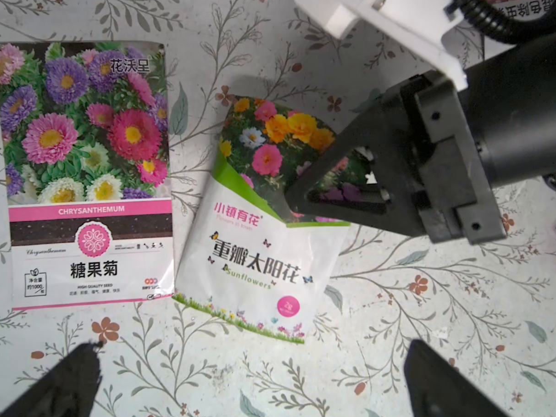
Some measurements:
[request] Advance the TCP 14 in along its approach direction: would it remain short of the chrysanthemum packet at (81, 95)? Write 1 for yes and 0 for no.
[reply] 0
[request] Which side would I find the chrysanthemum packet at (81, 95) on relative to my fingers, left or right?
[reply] It's left for the chrysanthemum packet at (81, 95).
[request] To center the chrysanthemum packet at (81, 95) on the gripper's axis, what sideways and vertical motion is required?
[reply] Move the gripper 4.5 in to the left and 1.6 in up.
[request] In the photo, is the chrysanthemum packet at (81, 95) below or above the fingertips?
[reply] In the photo, the chrysanthemum packet at (81, 95) is above the fingertips.
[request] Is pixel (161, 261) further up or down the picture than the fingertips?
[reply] Pixel (161, 261) is further up in the picture.
